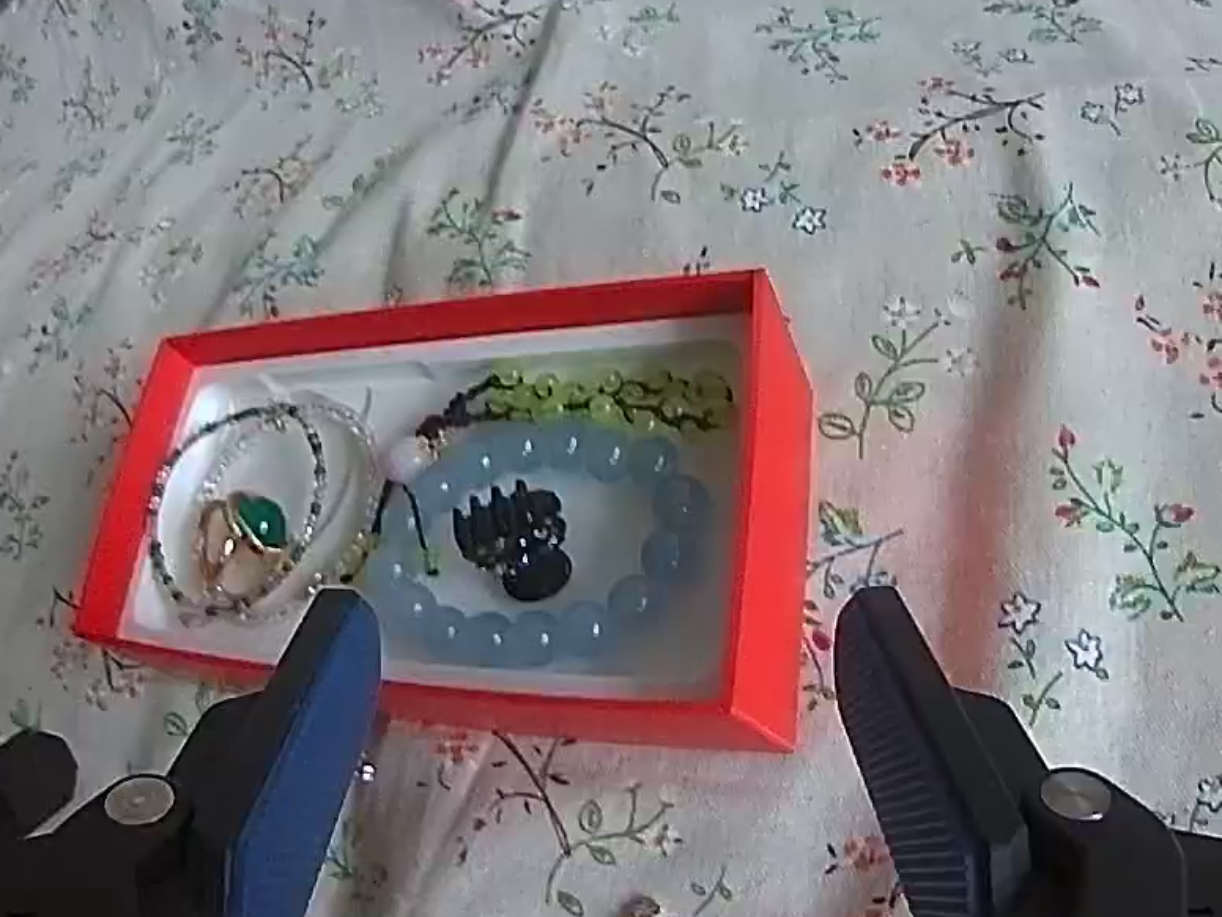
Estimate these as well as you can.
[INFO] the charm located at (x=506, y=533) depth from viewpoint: 0.199 m.
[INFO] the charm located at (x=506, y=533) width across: 0.022 m.
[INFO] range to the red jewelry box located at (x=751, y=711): 0.171 m.
